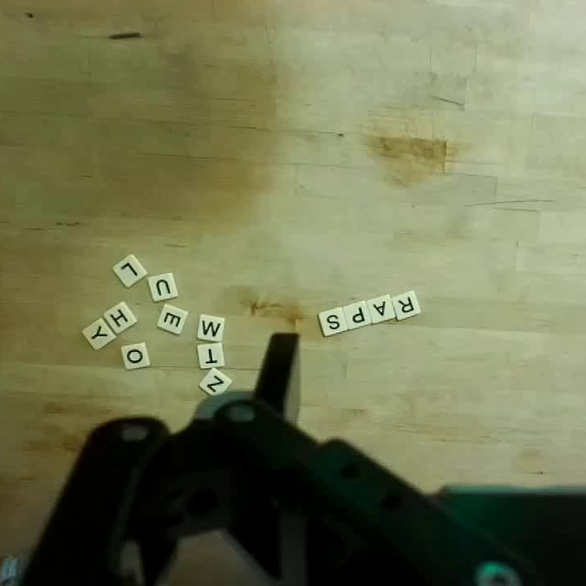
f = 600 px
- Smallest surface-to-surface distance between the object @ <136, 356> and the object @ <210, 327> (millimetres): 42mm
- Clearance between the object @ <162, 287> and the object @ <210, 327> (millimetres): 24mm
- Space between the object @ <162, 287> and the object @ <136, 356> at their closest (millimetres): 35mm
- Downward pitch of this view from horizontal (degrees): 80 degrees
